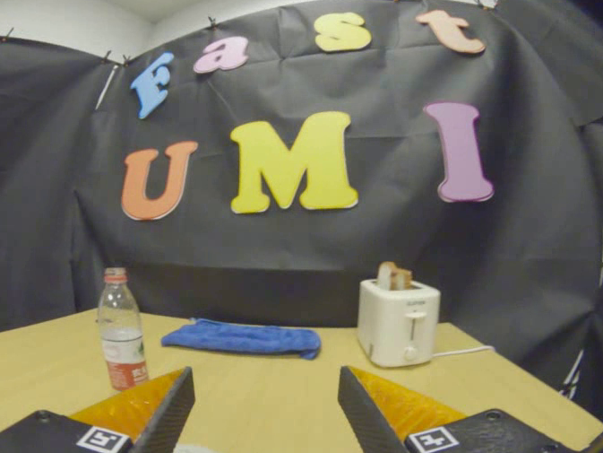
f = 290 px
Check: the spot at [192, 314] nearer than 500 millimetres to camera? no
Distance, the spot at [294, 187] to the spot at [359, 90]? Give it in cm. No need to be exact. 40 centimetres
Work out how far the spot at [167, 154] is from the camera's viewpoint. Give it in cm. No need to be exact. 91 centimetres
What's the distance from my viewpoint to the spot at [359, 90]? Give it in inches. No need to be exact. 30 inches
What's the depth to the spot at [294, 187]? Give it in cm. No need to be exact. 77 centimetres
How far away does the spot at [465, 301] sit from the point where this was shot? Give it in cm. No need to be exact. 64 centimetres
